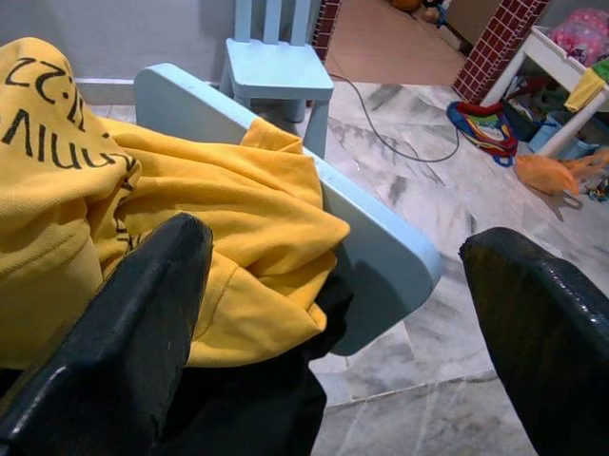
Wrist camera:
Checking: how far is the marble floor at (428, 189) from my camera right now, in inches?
52.7
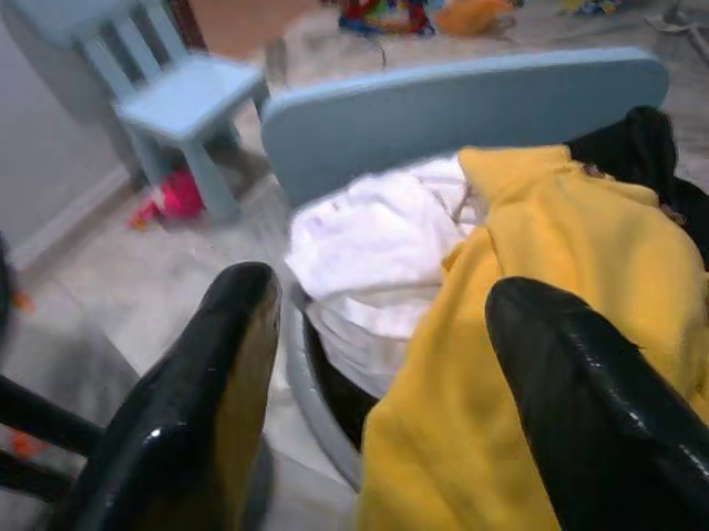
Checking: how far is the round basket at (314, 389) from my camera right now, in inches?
11.2
